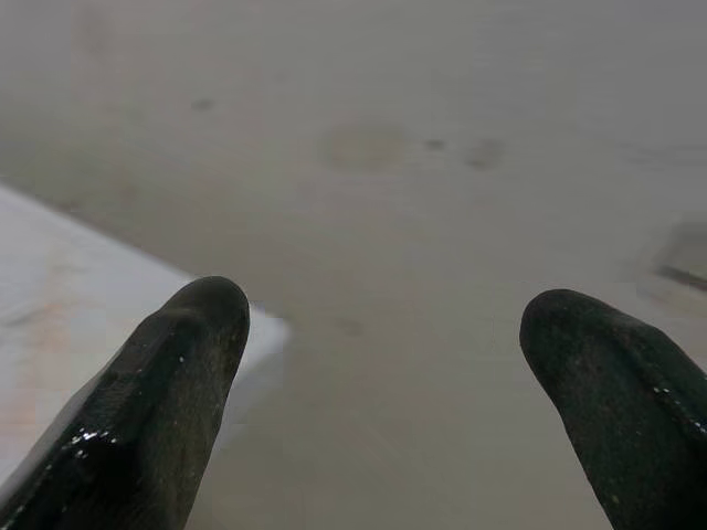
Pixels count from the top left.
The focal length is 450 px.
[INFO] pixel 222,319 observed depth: 8.5 cm.
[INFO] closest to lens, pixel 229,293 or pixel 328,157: Pixel 229,293.
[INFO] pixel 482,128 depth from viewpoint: 34.0 cm.
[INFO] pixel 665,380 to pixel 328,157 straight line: 35.7 cm.
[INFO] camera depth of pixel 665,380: 6.4 cm.
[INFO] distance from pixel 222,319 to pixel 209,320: 0.6 cm.
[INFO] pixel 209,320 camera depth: 7.9 cm.
